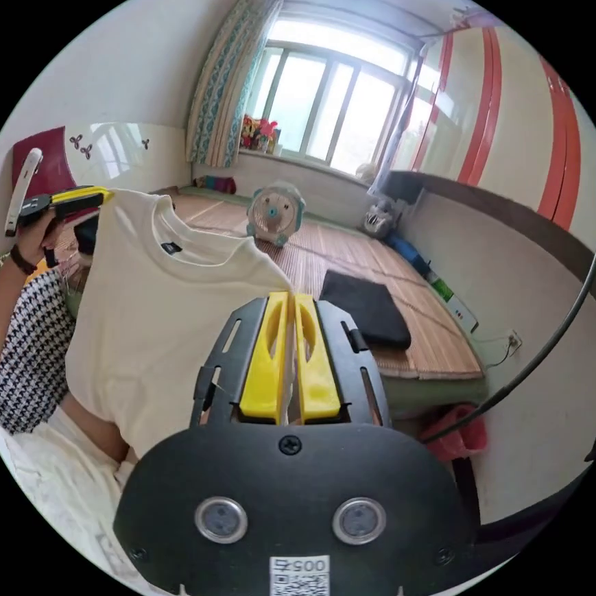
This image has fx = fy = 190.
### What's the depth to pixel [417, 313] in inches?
about 34.3 inches

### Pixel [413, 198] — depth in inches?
about 62.4 inches

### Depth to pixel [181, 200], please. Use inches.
about 53.9 inches

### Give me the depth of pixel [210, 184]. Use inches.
about 68.7 inches

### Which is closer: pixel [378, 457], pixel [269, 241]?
pixel [378, 457]

